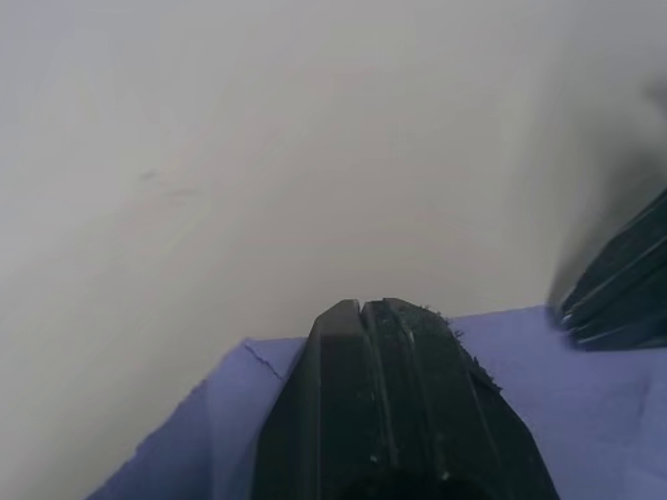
<question>Pixel 236,314 closer than 0.2 m to the lens?</question>
<answer>yes</answer>
<question>How far apart are pixel 619,420 and pixel 374,244 in real space, point to point in metres?</question>
<answer>0.059 m</answer>
<question>Could you tell me how far apart pixel 348,419 and pixel 587,338 really are in metres?</question>
<answer>0.061 m</answer>
<question>Need depth of pixel 619,420 from the camera. Use metres.</question>
<answer>0.091 m</answer>
<question>I want to know how far pixel 41,420 is from the camera. Use metres.</question>
<answer>0.090 m</answer>
